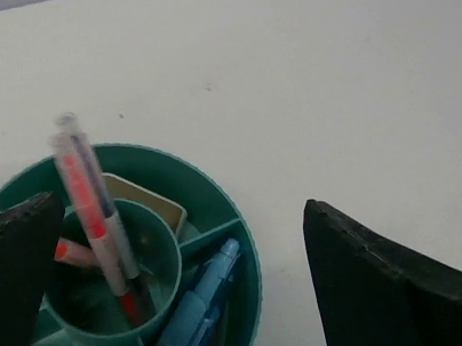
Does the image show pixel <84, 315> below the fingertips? Yes.
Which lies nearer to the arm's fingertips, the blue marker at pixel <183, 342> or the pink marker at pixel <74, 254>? The pink marker is the nearer one.
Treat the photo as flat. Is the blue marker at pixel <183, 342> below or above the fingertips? In the photo, the blue marker at pixel <183, 342> is below the fingertips.
